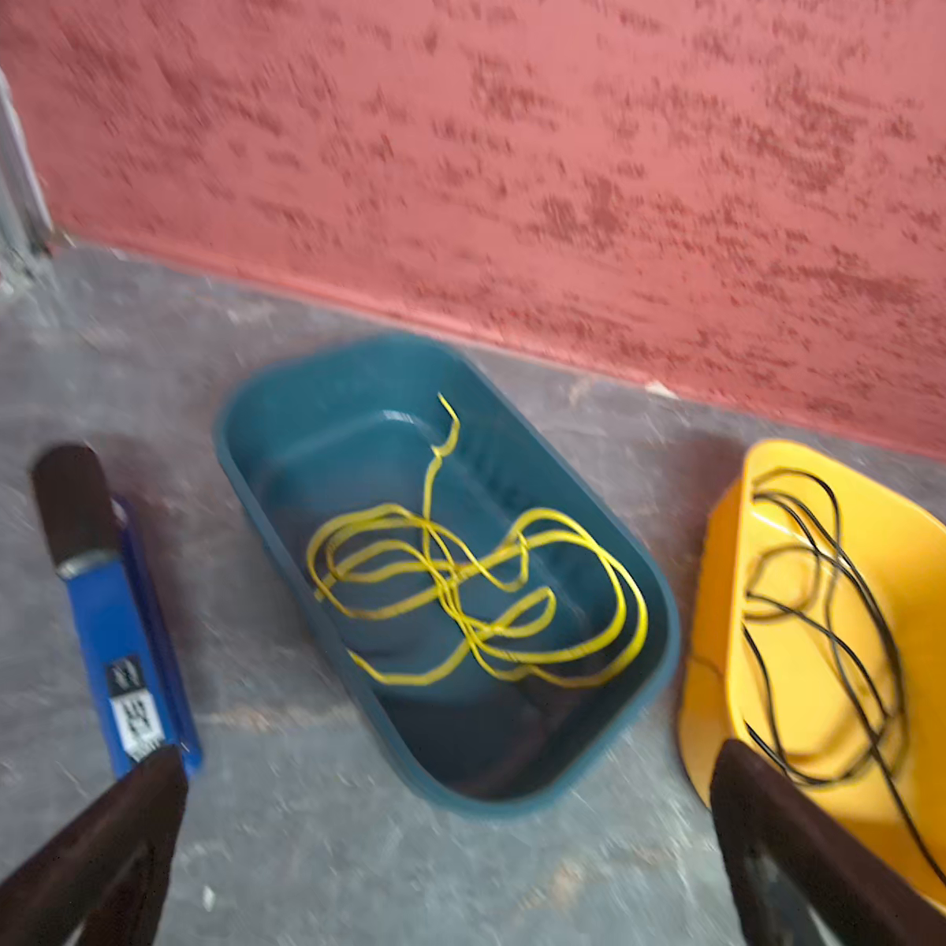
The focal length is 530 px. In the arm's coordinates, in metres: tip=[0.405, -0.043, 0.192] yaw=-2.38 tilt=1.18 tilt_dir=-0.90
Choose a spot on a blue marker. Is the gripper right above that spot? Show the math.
Blue marker: pixel (115, 623)
Going straight down, the gripper lands at: (344, 881)
Offset right in the picture: about -0.109 m
Offset up in the picture: about 0.078 m
Picture right, in the arm's axes = (cos(yaw), sin(yaw)) = (cos(-2.38), sin(-2.38)) = (-0.724, -0.690)
Picture up, in the arm's axes = (-sin(yaw), cos(yaw)) = (0.690, -0.724)
Move = offset right * picture right + offset up * picture up = -0.109 * (-0.724, -0.690) + 0.078 * (0.690, -0.724) = (0.133, 0.019) m
Goal = tip + move = (0.405, -0.043) + (0.133, 0.019) = (0.538, -0.024) m
Distance to move = sqrt(0.133^2 + 0.019^2) = 0.134 m
Lined up (within 0.02 m)? 0.134 >= 0.02, so no
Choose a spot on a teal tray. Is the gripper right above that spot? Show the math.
Teal tray: pixel (655, 590)
Going straight down, the gripper lands at: (344, 881)
Offset right in the picture: about 0.140 m
Offset up in the picture: about 0.111 m
Picture right, in the arm's axes = (cos(yaw), sin(yaw)) = (cos(-2.38), sin(-2.38)) = (-0.724, -0.690)
Picture up, in the arm's axes = (-sin(yaw), cos(yaw)) = (0.690, -0.724)
Move = offset right * picture right + offset up * picture up = 0.140 * (-0.724, -0.690) + 0.111 * (0.690, -0.724) = (-0.025, -0.177) m
Goal = tip + move = (0.405, -0.043) + (-0.025, -0.177) = (0.380, -0.220) m
Distance to move = sqrt((-0.025)^2 + (-0.177)^2) = 0.179 m
Lined up (within 0.02 m)? 0.179 >= 0.02, so no
